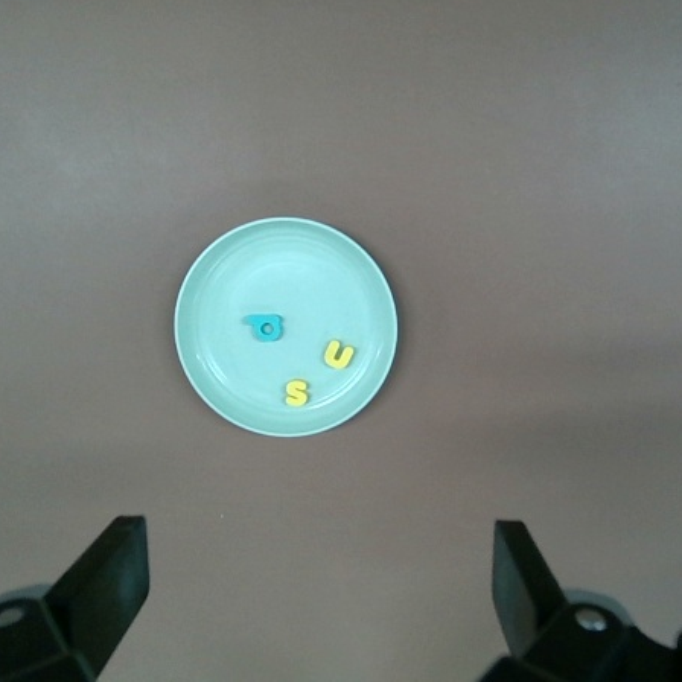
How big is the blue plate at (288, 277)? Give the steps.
Physical size ≈ 19.8 cm
Edge pixels: (175, 327), (396, 327)
Size in the image = 396 - 175 = 221 px
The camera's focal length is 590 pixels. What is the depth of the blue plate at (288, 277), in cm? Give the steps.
Depth = focal length · physical size / size in the image = 590 · 19.8 / 221 = 52.9 cm
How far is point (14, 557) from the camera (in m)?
0.587
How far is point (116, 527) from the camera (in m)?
0.141
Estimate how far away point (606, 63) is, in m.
0.521
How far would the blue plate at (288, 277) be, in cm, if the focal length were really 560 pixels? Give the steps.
Depth = focal length · physical size / size in the image = 560 · 19.8 / 221 = 50.2 cm
